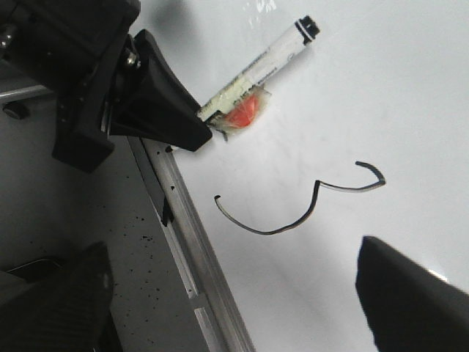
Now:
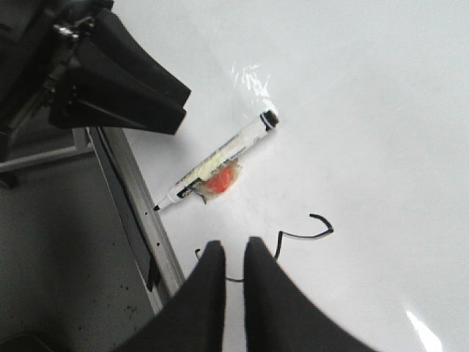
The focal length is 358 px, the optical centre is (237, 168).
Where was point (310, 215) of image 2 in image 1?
[356, 162]
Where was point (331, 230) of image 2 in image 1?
[383, 182]
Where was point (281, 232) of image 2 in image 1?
[318, 181]
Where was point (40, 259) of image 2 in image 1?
[56, 188]
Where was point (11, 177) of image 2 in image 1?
[21, 107]
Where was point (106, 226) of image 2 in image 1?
[120, 159]
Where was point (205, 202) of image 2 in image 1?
[226, 140]
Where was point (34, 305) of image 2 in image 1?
[52, 232]
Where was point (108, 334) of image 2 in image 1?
[125, 261]
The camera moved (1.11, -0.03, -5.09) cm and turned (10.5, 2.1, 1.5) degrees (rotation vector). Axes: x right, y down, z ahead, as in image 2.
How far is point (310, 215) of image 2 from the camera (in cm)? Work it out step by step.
In image 1: (356, 162)
Lens distortion: small
Without the rotation = (356, 162) rotated by (-10.5, -2.1, -1.5) degrees = (344, 225)
Disparity in x = 344 - 310 = 34 px
Pixels from centre = 344 - 237 = 107 px
Depth = (focal length · move right - pixels from centre · move ahead) / disparity = (358 · 1.11 - 107 · (-5.09)) / 34 = (397.38 - (-544.63)) / 34 = 942.01 / 34 = 27.7 cm
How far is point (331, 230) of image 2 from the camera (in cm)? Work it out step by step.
In image 1: (383, 182)
Lens distortion: small
Without the rotation = (383, 182) rotated by (-10.5, -2.1, -1.5) degrees = (372, 245)
Disparity in x = 372 - 331 = 41 px
Pixels from centre = 372 - 237 = 135 px
Depth = (focal length · move right - pixels from centre · move ahead) / disparity = (358 · 1.11 - 135 · (-5.09)) / 41 = (397.38 - (-687.15)) / 41 = 1084.53 / 41 = 26.5 cm
